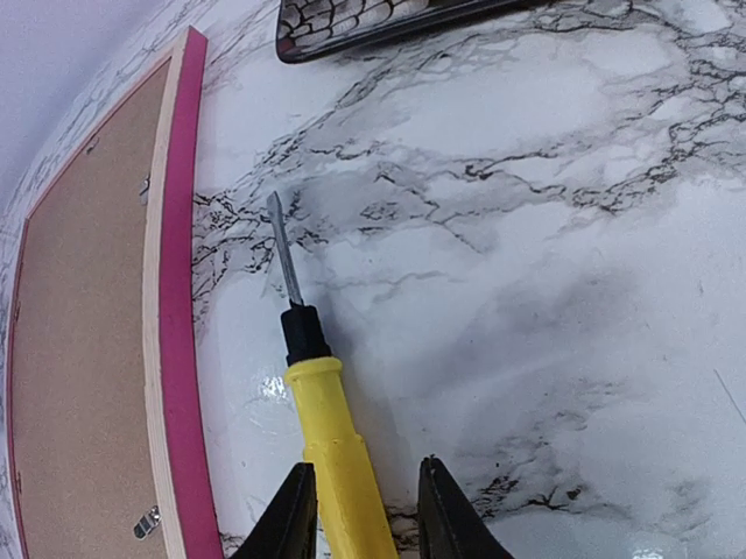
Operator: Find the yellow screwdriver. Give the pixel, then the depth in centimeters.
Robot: (332, 444), 11cm
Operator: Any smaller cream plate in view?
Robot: nope
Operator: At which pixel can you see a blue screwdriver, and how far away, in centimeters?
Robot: This photo doesn't show any blue screwdriver.
